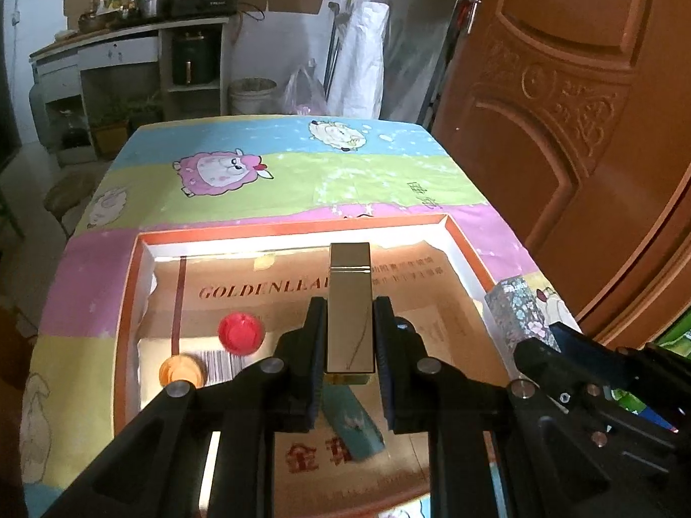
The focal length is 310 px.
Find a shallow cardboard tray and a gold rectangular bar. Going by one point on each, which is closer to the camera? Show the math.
Shallow cardboard tray: at (129, 327), depth ~ 17.1 cm
Gold rectangular bar: at (350, 302), depth ~ 11.8 cm
Depths: 11.8 < 17.1
Closer to the camera: gold rectangular bar
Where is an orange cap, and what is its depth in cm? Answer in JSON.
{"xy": [181, 372], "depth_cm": 16.2}
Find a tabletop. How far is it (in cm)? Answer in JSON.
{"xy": [355, 171], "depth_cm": 40.6}
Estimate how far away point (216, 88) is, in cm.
136.7
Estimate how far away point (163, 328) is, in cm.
19.1
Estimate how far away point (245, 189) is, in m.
0.341
